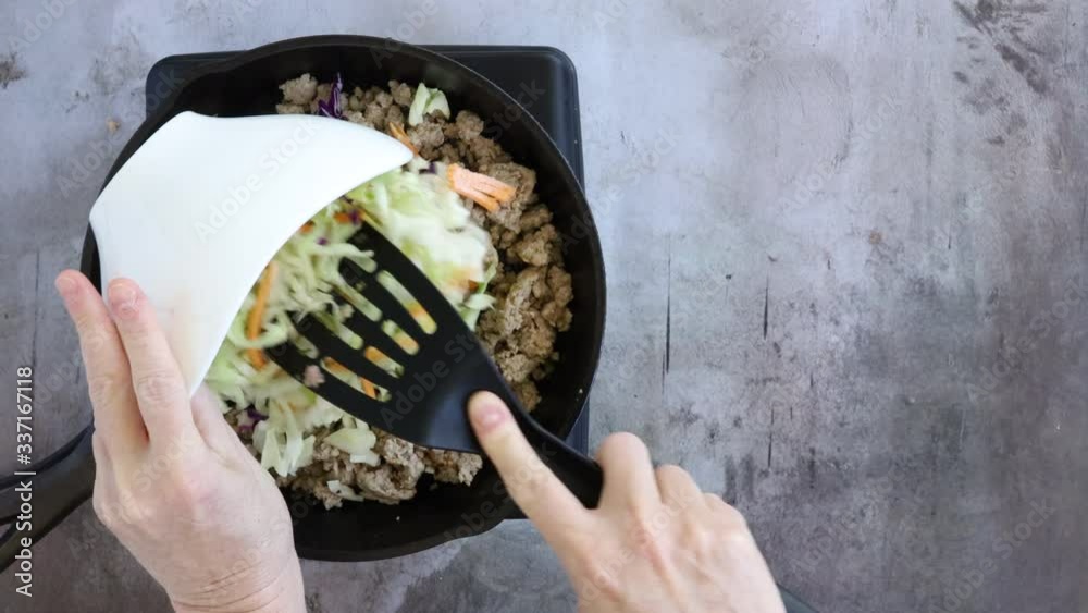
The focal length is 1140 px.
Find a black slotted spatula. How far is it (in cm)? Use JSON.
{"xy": [422, 367], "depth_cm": 56.7}
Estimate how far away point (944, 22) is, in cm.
78.4
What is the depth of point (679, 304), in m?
0.772
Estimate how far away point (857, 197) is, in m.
0.779
